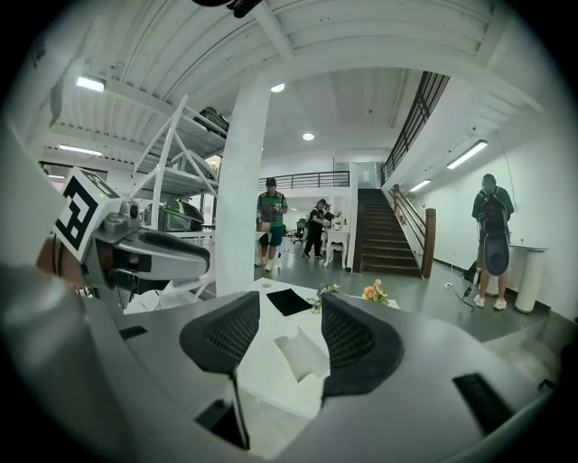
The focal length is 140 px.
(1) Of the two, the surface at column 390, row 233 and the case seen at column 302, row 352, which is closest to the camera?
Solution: The case seen at column 302, row 352
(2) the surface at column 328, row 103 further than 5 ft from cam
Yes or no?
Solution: Yes
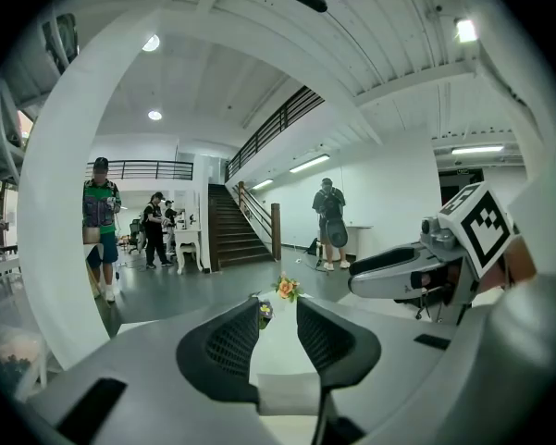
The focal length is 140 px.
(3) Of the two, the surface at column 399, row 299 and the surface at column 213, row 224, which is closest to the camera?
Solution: The surface at column 399, row 299
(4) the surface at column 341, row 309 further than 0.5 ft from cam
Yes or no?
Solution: No
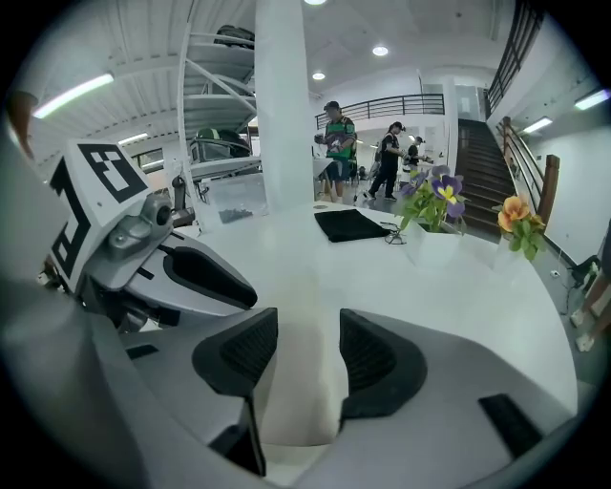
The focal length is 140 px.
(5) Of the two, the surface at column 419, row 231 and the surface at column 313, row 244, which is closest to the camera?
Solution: The surface at column 419, row 231
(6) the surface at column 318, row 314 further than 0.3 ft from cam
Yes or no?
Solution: Yes
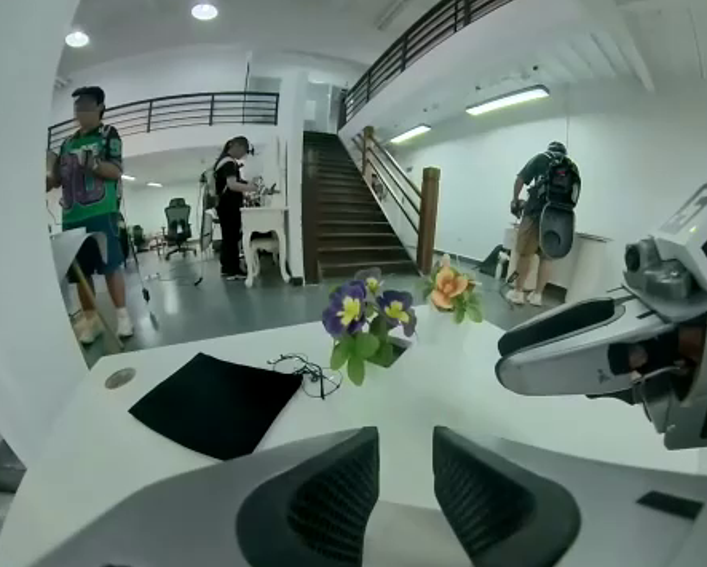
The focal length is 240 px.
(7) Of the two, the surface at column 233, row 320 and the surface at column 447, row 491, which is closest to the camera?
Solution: The surface at column 447, row 491
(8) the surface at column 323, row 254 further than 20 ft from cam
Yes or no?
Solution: No
